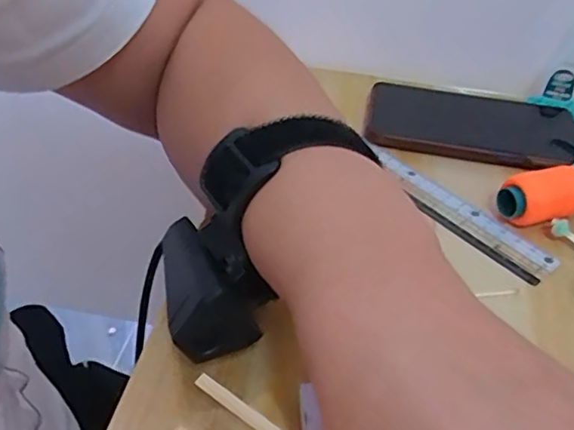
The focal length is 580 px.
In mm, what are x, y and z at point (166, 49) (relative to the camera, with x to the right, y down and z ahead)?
(-59, -82, 287)

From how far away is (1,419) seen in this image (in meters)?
0.274

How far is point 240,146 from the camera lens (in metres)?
0.233

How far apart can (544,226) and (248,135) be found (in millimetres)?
198

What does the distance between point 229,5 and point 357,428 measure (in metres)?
0.225

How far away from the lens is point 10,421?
0.277 metres

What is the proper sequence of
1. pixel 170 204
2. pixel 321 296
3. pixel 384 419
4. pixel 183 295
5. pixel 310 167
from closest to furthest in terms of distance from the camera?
pixel 384 419, pixel 321 296, pixel 310 167, pixel 183 295, pixel 170 204

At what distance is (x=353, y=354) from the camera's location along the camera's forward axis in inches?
6.24

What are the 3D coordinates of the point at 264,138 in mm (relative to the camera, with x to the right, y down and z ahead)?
(-9, -30, 229)

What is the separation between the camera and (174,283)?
25.4cm

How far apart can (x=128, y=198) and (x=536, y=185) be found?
13.10 inches

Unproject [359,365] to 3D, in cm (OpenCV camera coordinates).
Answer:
(1.9, 4.1, 15.6)

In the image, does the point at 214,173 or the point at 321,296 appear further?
the point at 214,173

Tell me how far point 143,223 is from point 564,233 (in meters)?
0.334

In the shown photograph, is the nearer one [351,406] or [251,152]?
[351,406]

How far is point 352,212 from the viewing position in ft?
0.667

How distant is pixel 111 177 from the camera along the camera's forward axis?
1.655ft

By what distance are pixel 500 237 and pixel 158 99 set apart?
205 mm

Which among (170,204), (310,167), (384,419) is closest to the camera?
(384,419)

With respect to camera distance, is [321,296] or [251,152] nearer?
[321,296]

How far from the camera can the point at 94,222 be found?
1.688 ft

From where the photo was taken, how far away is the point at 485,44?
17.33 inches

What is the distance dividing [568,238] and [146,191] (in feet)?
1.089
